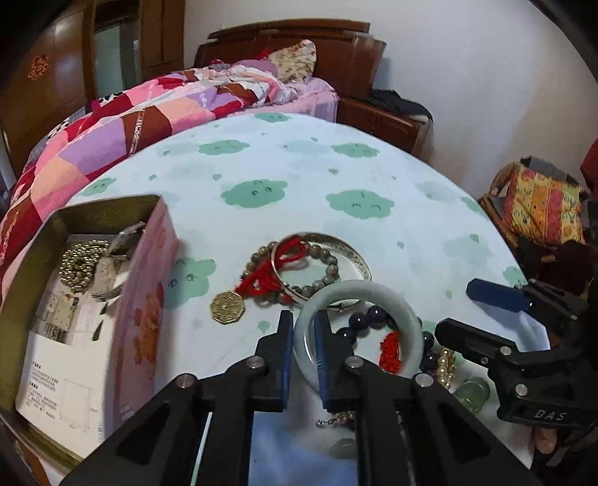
The depth of pixel column 386, row 136 is 115.5 cm.
Of pixel column 294, row 306 and pixel column 398, row 393, the one with the larger depth is pixel column 294, row 306.
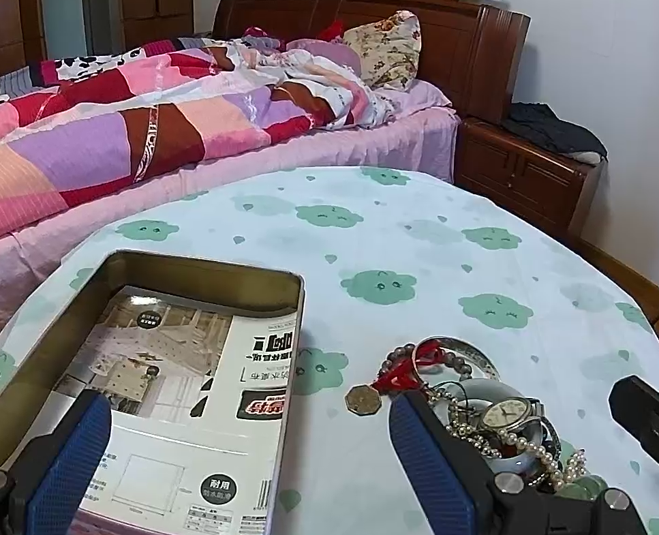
The depth of pixel column 328, row 82 is 129.3 cm.
Of pixel column 332, row 284 and pixel column 130, row 510, the one with the larger depth is pixel column 332, row 284.
